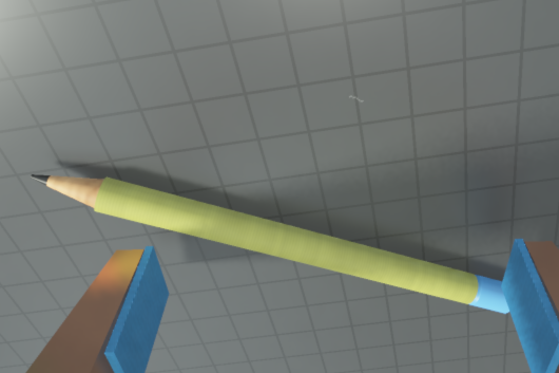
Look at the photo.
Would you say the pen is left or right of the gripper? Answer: Left!
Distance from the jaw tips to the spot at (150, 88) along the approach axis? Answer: 1.1 cm from the fingertips.
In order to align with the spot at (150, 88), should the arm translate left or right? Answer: Easy: left.
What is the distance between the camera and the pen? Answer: The depth is 11.3 cm.
